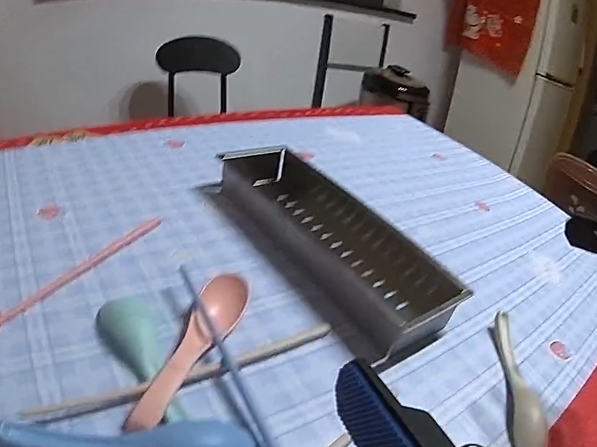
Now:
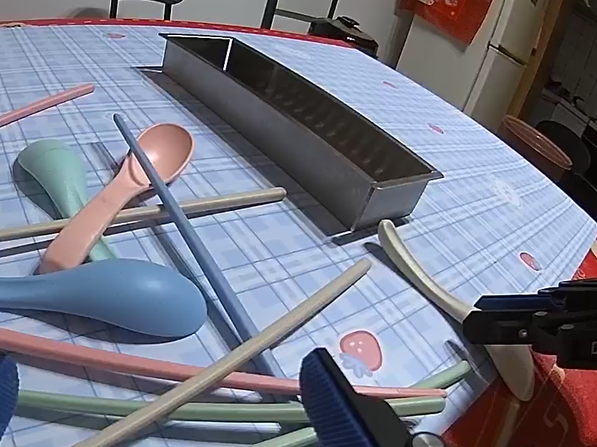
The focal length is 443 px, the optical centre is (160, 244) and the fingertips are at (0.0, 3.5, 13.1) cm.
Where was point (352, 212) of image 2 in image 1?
[387, 341]
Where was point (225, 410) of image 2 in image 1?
out of view
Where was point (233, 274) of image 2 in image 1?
[278, 419]
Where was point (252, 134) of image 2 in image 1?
[302, 262]
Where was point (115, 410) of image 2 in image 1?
out of view
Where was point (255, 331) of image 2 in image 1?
out of view
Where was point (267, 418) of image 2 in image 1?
out of view
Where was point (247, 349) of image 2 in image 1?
out of view
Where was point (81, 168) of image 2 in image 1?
[154, 323]
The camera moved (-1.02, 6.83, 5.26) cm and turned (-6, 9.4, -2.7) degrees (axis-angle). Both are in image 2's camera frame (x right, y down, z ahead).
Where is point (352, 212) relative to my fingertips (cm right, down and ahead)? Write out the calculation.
Match in image 1: (387, 341)
Lens distortion: too large to triangulate
Depth by eye ≈ 26.4 cm
Right of the camera ≈ 12.3 cm
Down from the camera ≈ -2.0 cm
Offset = (right, down, depth) − fingertips = (12.3, -2.0, 26.4) − (0.0, 3.5, 13.1) = (12.3, -5.5, 13.3) cm
Between the fingers? no
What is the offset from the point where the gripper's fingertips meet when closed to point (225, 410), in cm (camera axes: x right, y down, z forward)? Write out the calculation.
Match in image 1: out of view, so can't triangulate
Depth by eye ≈ 14.8 cm
Right of the camera ≈ 2.3 cm
Down from the camera ≈ 5.9 cm
Offset = (right, down, depth) − fingertips = (2.3, 5.9, 14.8) − (0.0, 3.5, 13.1) = (2.3, 2.4, 1.7) cm
Between the fingers? no
